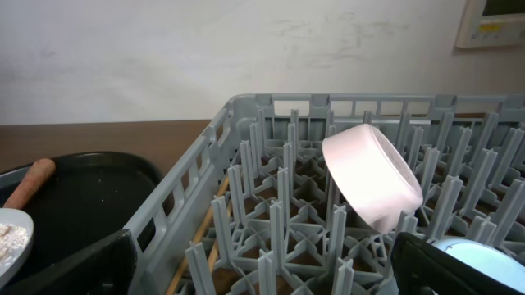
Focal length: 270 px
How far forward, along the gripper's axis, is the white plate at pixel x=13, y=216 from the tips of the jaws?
203 mm.
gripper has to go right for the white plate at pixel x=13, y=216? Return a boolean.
False
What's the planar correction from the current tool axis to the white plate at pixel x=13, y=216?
326 mm left; 157 mm down.
